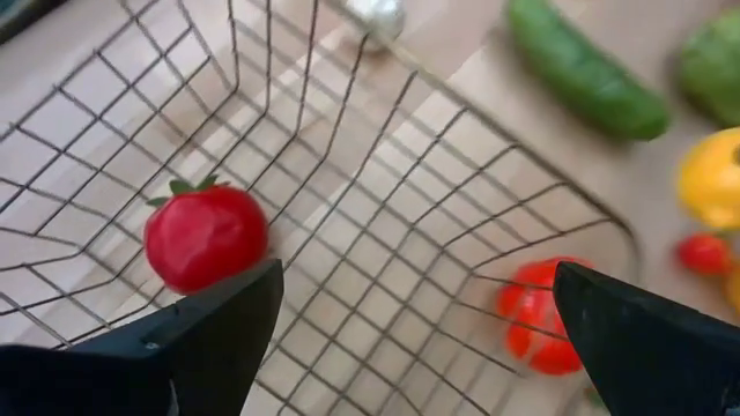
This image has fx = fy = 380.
Operator: lateral delta fingertips to the cucumber near column 592, row 84
(in millimeters) Return JSON. Count right as positive.
Robot: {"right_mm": 162}
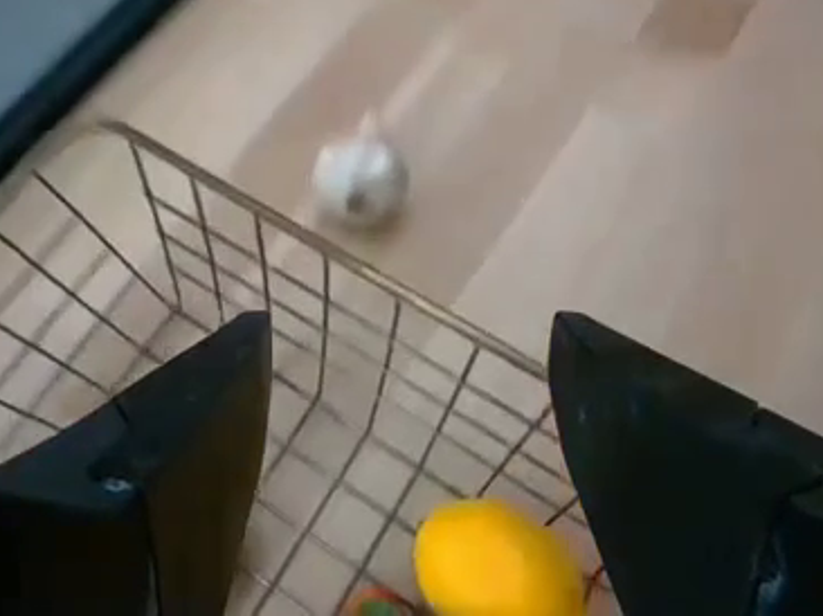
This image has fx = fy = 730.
Operator: lateral delta fingertips to the yellow lemon
(in millimeters) Return JSON. Count right as positive.
Robot: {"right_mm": 42}
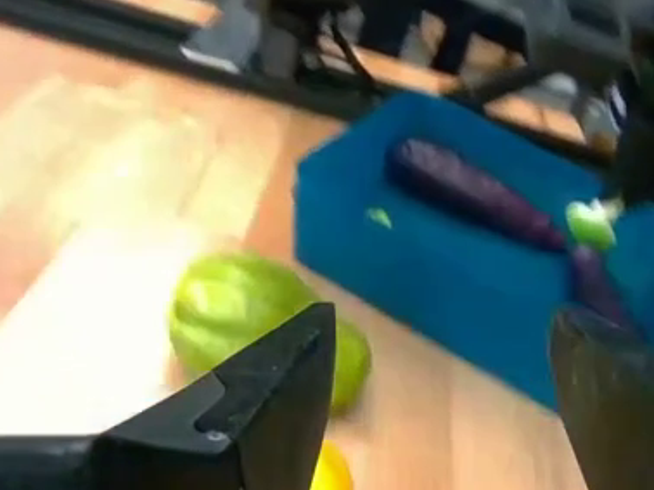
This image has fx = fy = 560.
Operator: lateral delta fingertips to the green fruit near column 243, row 293
(in millimeters) Return JSON. Use signs: + is right.
Robot: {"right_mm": -82}
